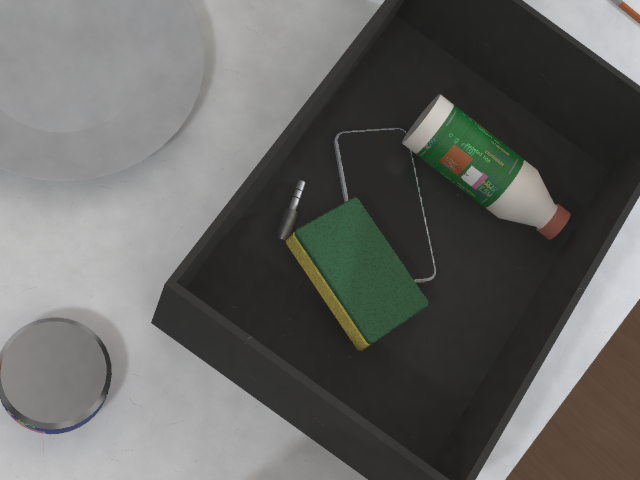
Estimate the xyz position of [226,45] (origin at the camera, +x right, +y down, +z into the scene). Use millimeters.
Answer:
(-84, -174, 946)

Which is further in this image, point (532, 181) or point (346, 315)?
point (532, 181)

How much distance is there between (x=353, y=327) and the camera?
85.3cm

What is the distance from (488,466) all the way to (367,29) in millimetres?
374

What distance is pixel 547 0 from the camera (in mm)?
1042

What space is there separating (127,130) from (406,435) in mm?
345

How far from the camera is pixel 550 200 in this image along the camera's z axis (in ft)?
3.036

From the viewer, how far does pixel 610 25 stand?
105.1 cm

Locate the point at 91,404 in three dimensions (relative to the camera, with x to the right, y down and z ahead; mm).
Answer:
(-171, 123, 790)

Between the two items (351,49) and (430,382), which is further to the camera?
(430,382)

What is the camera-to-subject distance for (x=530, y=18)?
89.1 cm

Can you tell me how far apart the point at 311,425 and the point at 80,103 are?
1.092ft

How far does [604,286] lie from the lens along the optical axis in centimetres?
96.0

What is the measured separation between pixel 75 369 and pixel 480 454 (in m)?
0.306

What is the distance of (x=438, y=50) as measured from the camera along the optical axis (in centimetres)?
99.2

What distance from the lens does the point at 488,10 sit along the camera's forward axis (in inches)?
35.96
